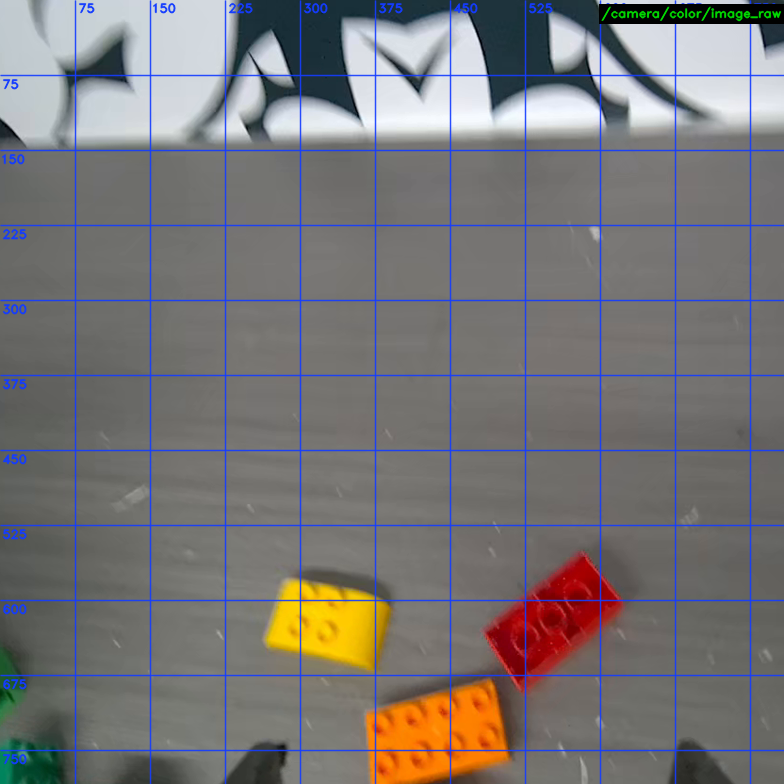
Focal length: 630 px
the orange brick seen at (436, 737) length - 6.2 cm
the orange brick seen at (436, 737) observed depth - 28.2 cm
